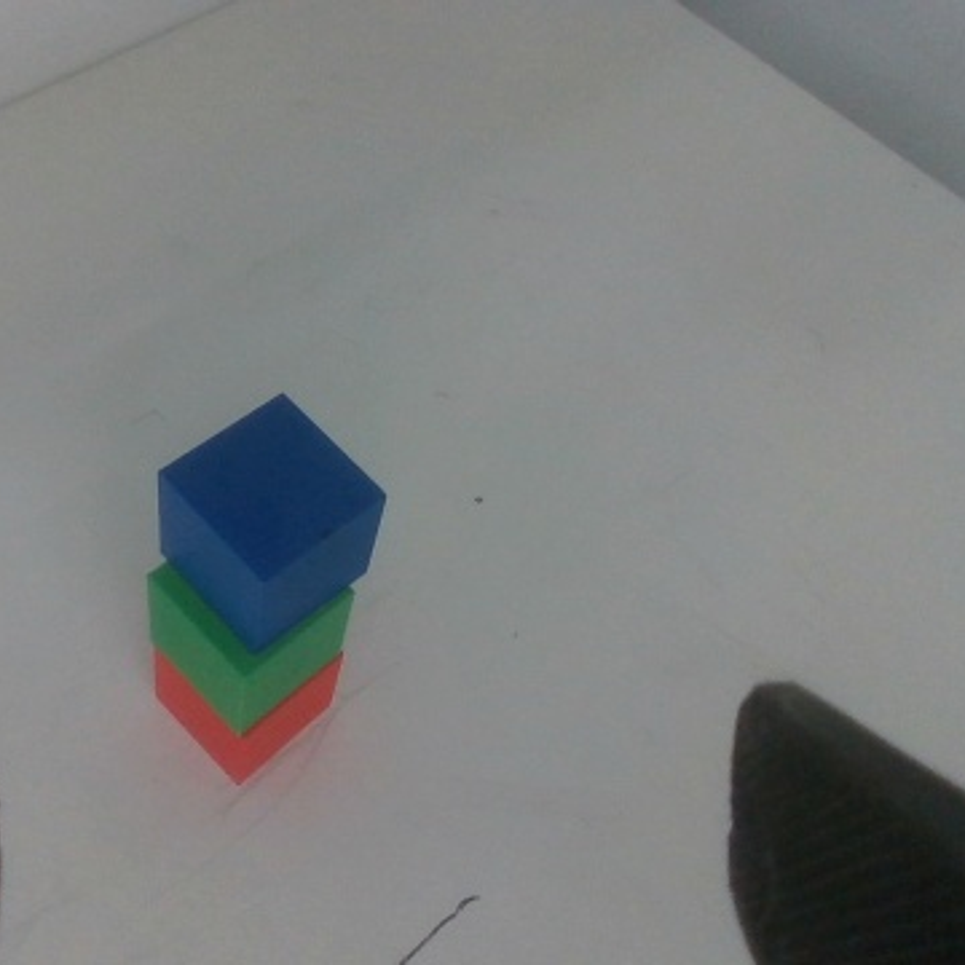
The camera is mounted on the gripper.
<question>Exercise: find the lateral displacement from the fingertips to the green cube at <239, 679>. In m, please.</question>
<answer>0.034 meters left.</answer>
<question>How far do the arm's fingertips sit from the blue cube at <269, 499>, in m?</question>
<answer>Approx. 0.249 meters.</answer>
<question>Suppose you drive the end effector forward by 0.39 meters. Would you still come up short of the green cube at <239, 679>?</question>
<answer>No.</answer>
